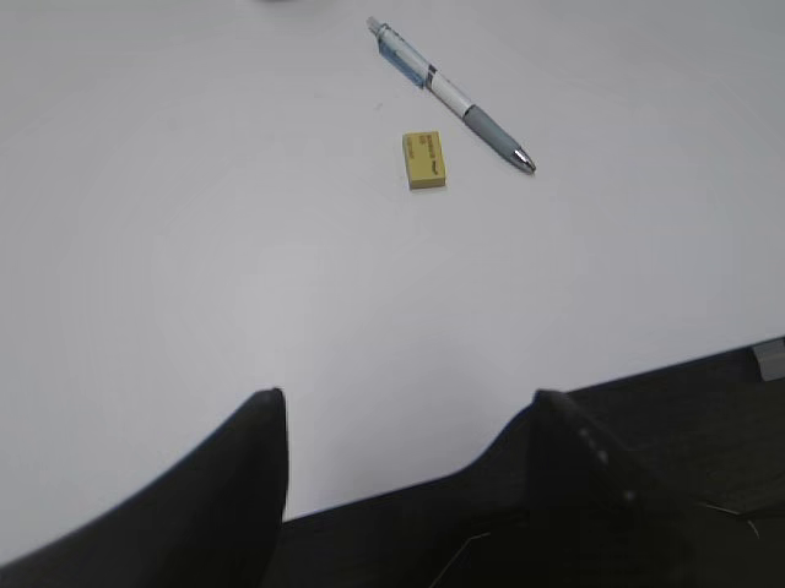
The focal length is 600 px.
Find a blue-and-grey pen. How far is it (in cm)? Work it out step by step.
Location: (394, 48)
Opposite edges: (368, 24), (533, 173)
Size in the image = sqrt((533 - 368)^2 + (173 - 24)^2) = 222 px
True size: about 14.8 cm
Depth = focal length * true size / size in the image = 600 * 14.8 / 222 = 40.0 cm
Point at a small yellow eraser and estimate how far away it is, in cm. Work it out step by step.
Location: (426, 170)
Opposite edges: (420, 132), (428, 188)
Size in the image = sqrt((428 - 420)^2 + (188 - 132)^2) = 57 px
True size: about 3.4 cm
Depth = focal length * true size / size in the image = 600 * 3.4 / 57 = 35.8 cm
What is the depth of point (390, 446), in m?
0.305
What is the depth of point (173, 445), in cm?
30.0
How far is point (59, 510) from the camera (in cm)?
28.7
